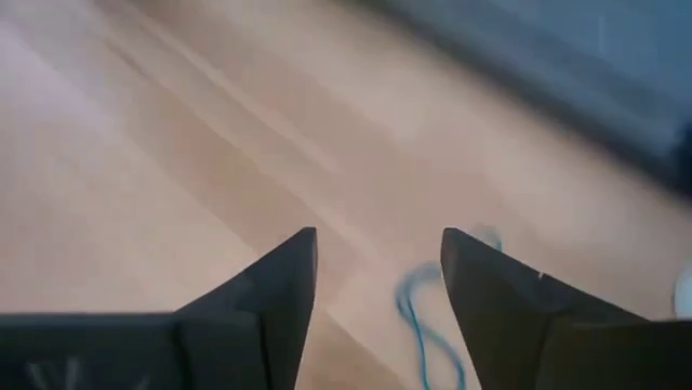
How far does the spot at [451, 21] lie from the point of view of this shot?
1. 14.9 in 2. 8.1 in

1

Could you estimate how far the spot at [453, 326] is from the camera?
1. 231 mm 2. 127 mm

1

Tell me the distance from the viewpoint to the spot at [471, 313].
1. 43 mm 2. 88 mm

2

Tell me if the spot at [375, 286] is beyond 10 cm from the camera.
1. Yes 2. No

1

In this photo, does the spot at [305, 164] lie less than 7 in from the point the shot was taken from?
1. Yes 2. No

2

